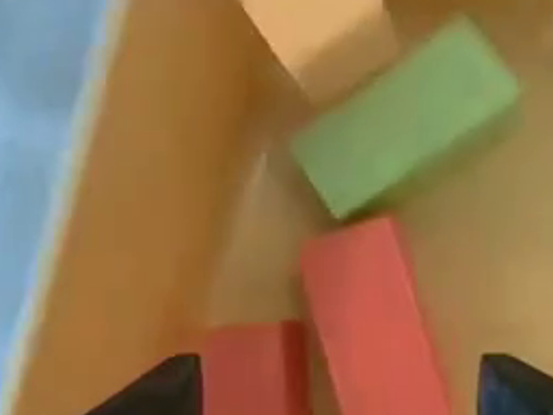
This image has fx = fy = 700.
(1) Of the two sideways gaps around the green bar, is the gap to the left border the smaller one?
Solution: no
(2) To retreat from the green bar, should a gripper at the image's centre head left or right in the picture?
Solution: left
